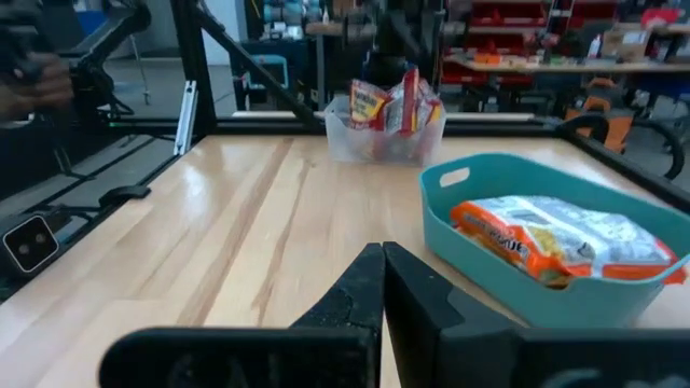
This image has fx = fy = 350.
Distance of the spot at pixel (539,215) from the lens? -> Maybe 287 mm.
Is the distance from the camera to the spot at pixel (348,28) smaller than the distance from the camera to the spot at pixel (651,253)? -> no
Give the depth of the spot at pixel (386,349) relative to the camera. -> About 259 mm.
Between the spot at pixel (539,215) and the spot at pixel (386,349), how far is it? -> My estimate is 166 mm.
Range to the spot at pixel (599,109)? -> Roughly 2541 mm.
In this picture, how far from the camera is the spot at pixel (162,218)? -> Estimated at 420 mm.
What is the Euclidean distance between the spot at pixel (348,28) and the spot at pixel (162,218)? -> roughly 351 mm
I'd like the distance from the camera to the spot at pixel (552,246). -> Roughly 243 mm from the viewpoint.
